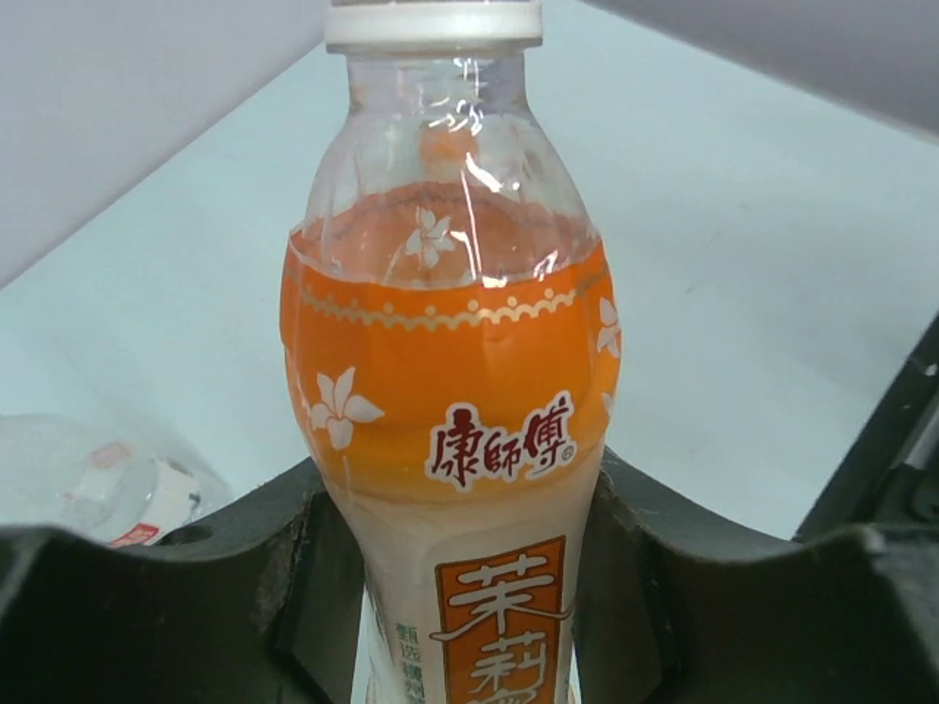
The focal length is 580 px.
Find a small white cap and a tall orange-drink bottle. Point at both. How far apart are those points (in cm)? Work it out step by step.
Small white cap: pixel (392, 25), depth ~ 8.0 cm
Tall orange-drink bottle: pixel (451, 323), depth ~ 7.9 cm
Offset across the image ~ 4.3 cm
Depth offset = 8.0 - 7.9 = 0.1 cm
Total distance = sqrt(offset across the image**2 + depth offset**2) = sqrt(4.3**2 + 0.1**2) = 4.3 cm
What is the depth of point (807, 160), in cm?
53.0
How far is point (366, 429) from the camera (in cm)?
8.6
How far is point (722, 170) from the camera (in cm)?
53.5
